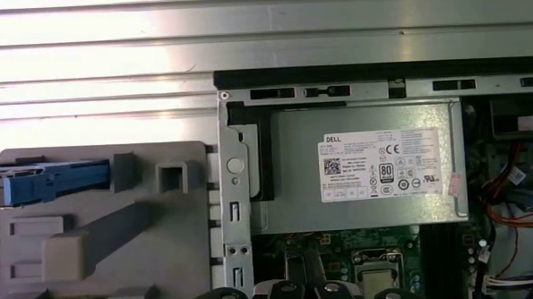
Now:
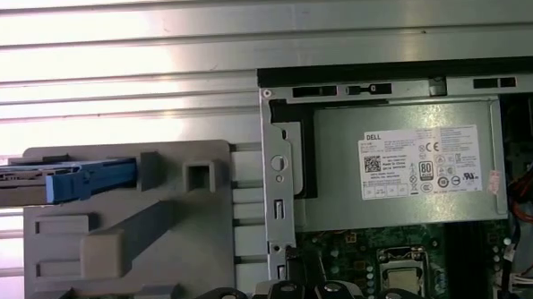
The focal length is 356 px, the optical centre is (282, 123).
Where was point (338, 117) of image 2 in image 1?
[297, 119]
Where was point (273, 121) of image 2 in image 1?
[230, 123]
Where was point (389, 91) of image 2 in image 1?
[347, 93]
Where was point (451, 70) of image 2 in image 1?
[409, 72]
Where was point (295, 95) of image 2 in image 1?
[252, 97]
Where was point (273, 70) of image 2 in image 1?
[230, 72]
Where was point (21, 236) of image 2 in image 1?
out of view
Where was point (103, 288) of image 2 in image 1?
[78, 290]
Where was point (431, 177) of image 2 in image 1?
[391, 180]
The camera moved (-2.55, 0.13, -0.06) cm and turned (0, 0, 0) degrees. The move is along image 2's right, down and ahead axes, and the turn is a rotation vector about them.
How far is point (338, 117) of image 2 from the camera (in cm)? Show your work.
Same point in image 1: (297, 119)
Lens distortion: small
Without the rotation = (297, 119) rotated by (0, 0, 0) degrees = (297, 119)
Parallax in x = 297 - 338 = -41 px
Pixels from centre = 297 - 282 = 15 px
Depth = (focal length · move right - pixels from centre · move ahead) / parallax = (356 · (-2.55) - 15 · (-0.06)) / (-41) = (-907.8 - (-0.9)) / (-41) = -906.9 / (-41) = 22.1 cm
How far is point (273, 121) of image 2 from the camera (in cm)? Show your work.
Same point in image 1: (230, 123)
Lens distortion: small
Without the rotation = (230, 123) rotated by (0, 0, 0) degrees = (230, 123)
Parallax in x = 230 - 273 = -43 px
Pixels from centre = 230 - 282 = -52 px
Depth = (focal length · move right - pixels from centre · move ahead) / parallax = (356 · (-2.55) - (-52) · (-0.06)) / (-43) = (-907.8 - 3.12) / (-43) = -910.92 / (-43) = 21.2 cm
